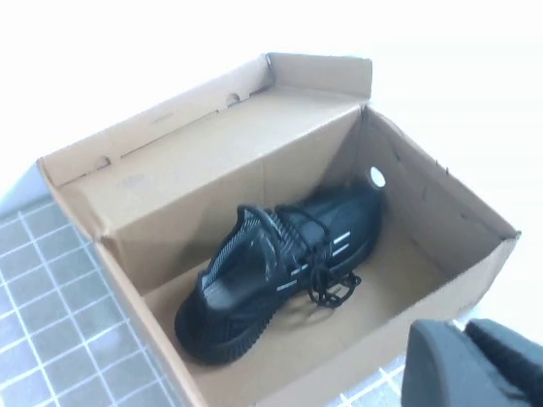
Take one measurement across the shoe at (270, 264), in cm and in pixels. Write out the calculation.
True size ≈ 25.0 cm
Endpoints: (177, 314), (380, 208)
Size in the image = √((380 - 177)² + (314 - 208)²) = 229 px
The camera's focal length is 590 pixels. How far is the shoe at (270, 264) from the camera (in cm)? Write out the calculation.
Distance = focal length · true size / size in the image = 590 · 25.0 / 229 = 64.4 cm
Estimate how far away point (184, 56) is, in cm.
69.4
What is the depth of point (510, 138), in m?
0.747
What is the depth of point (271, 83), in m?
0.759
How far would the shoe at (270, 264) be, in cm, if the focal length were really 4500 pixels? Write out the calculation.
Distance = focal length · true size / size in the image = 4500 · 25.0 / 229 = 491.3 cm
